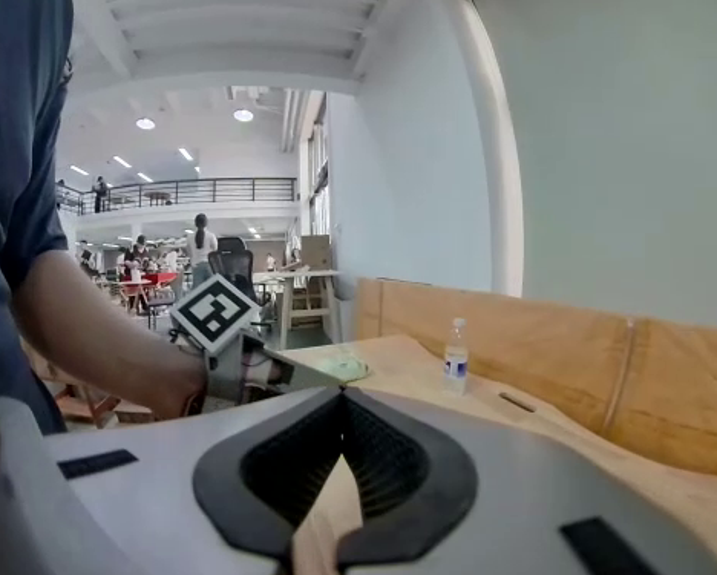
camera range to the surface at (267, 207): 640cm
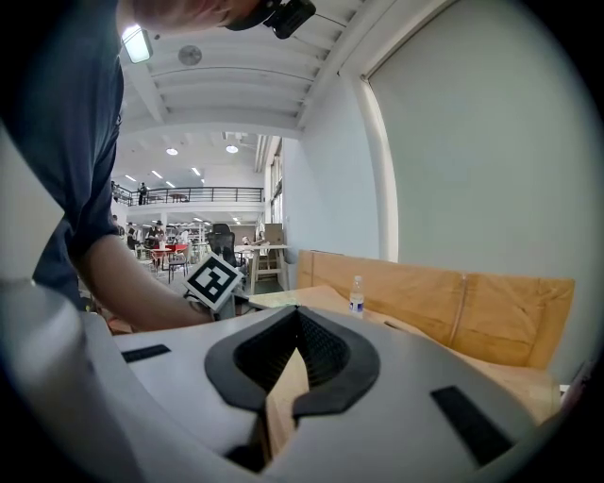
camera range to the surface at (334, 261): 112cm
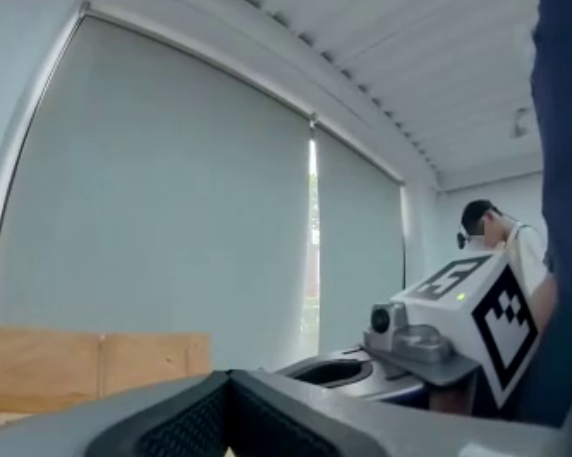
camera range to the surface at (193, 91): 136cm
